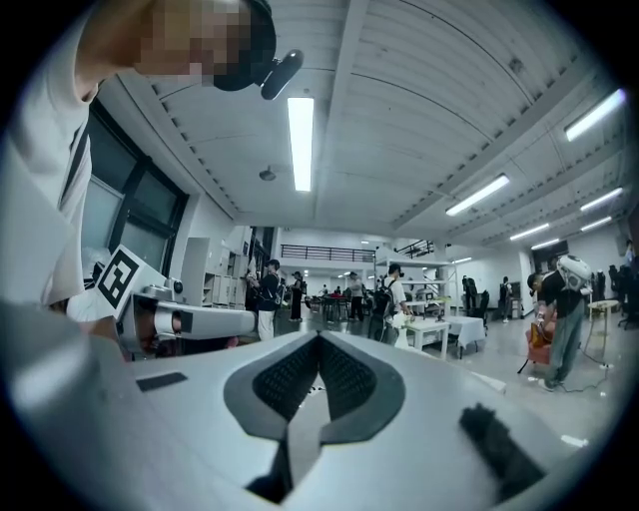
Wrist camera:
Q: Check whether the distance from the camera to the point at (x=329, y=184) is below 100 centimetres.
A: No
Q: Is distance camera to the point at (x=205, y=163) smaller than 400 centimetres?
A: Yes
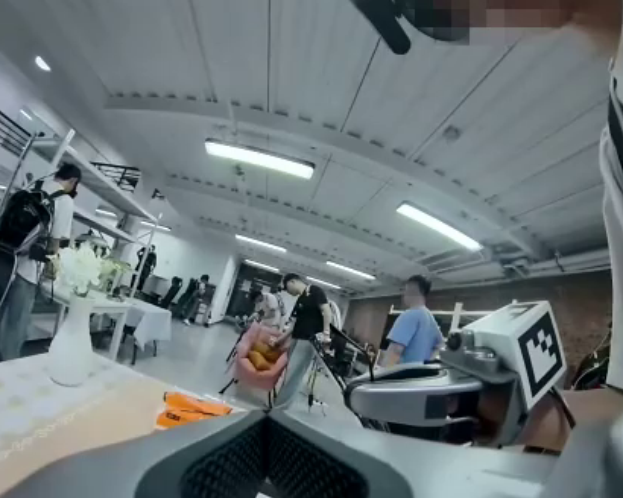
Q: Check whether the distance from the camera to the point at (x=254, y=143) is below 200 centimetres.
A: No
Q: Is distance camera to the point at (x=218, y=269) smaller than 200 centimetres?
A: No
